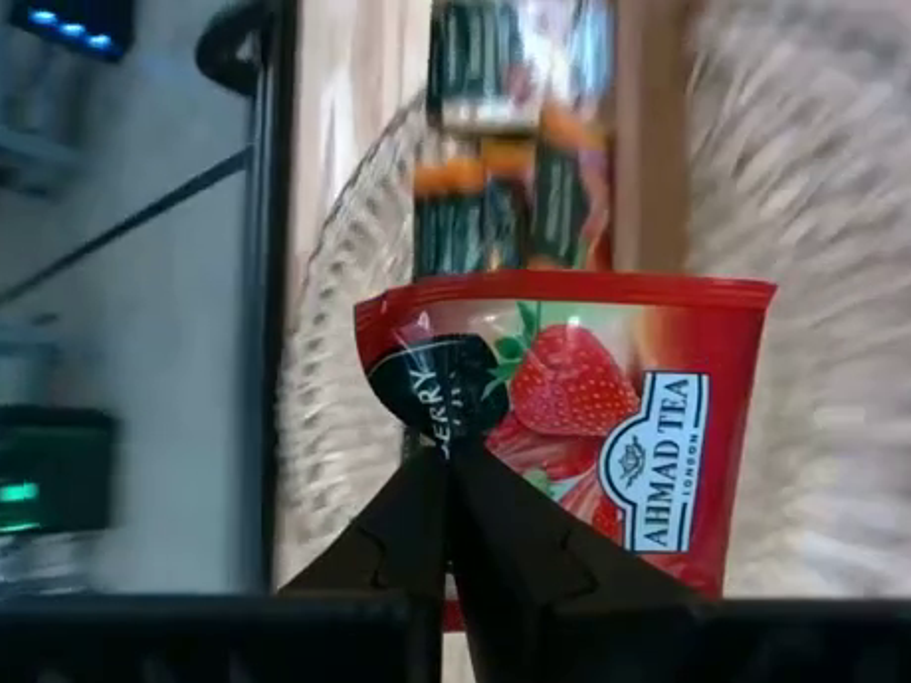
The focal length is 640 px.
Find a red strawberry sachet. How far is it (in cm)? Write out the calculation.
Position in the image: (583, 367)
Endpoints: (367, 375), (742, 440)
Apparent size = √((742 - 367)² + (440 - 375)²) = 381 px
Physical size ≈ 6.7 cm
Depth = focal length × physical size / apparent size = 640 × 6.7 / 381 = 11.3 cm
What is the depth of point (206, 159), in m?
2.29
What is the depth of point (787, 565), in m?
0.22
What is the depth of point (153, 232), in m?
2.53
